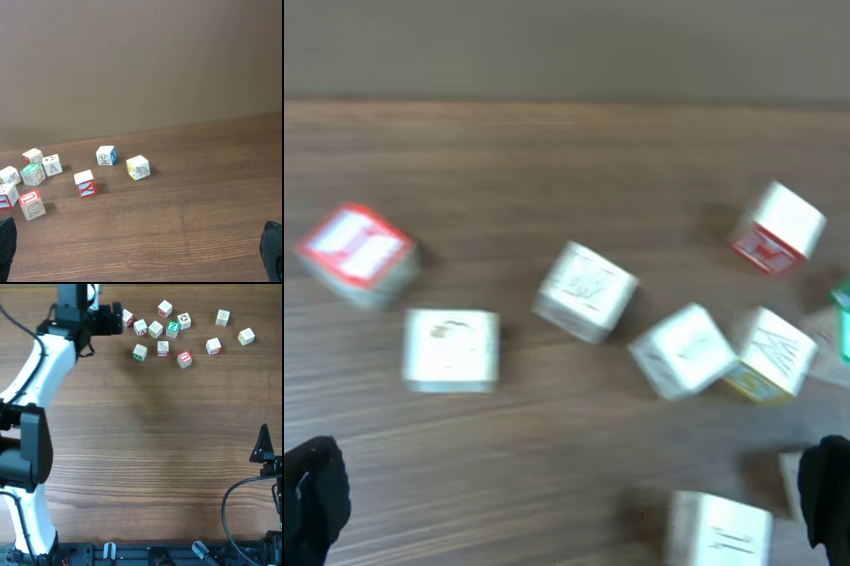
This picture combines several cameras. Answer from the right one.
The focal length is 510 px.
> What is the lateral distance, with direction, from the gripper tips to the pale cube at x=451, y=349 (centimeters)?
It's 5.4 cm to the left.
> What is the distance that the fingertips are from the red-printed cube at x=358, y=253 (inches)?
Around 6.3 in, I'd say.
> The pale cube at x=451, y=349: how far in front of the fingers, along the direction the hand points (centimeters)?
Something like 10.8 cm.
